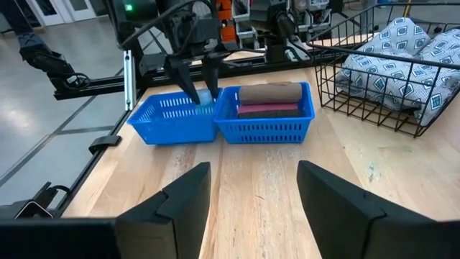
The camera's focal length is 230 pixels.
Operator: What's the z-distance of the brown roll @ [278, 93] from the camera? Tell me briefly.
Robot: Roughly 39.0 cm.
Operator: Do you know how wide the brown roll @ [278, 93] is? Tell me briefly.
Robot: Something like 3.3 cm.
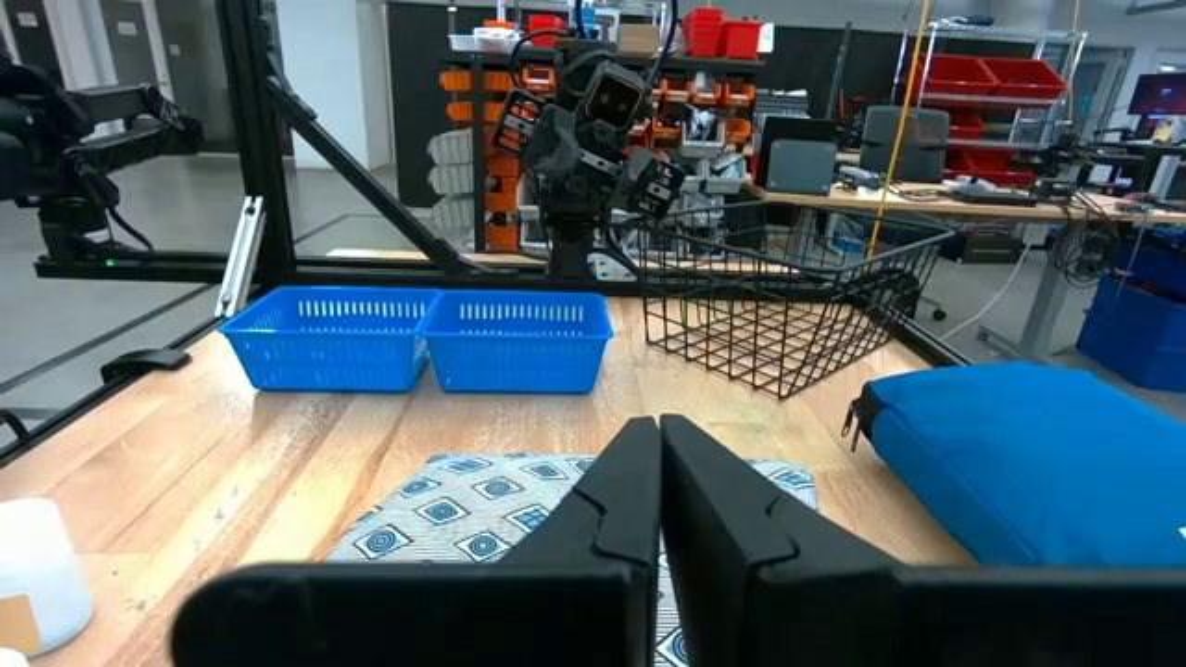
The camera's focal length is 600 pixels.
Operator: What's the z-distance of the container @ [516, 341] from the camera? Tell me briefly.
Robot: Roughly 47.1 cm.
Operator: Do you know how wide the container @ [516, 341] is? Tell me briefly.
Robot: Something like 14.0 cm.
